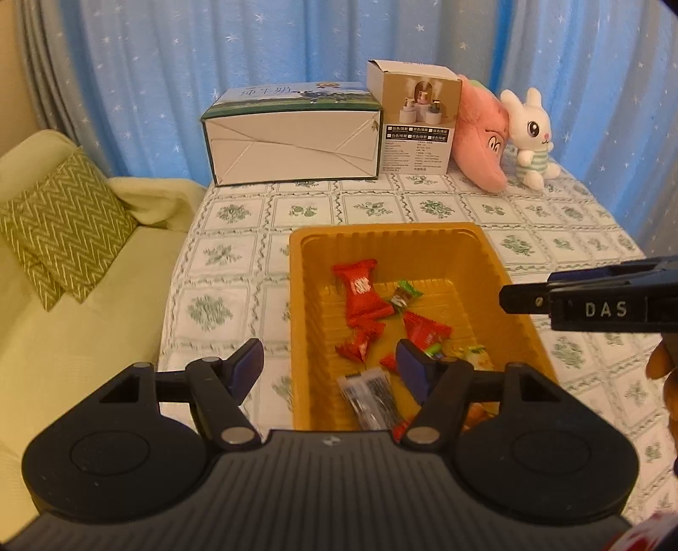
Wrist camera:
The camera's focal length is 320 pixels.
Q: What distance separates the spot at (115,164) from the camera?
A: Roughly 971mm.
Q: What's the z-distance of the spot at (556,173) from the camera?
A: I'd estimate 500mm.
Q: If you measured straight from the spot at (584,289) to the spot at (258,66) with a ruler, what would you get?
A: It's about 824mm.
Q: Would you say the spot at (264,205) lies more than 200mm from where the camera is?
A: yes
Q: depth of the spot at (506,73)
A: The camera is 546mm from the spot at (506,73).
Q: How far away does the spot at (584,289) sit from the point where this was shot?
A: 116mm or so.
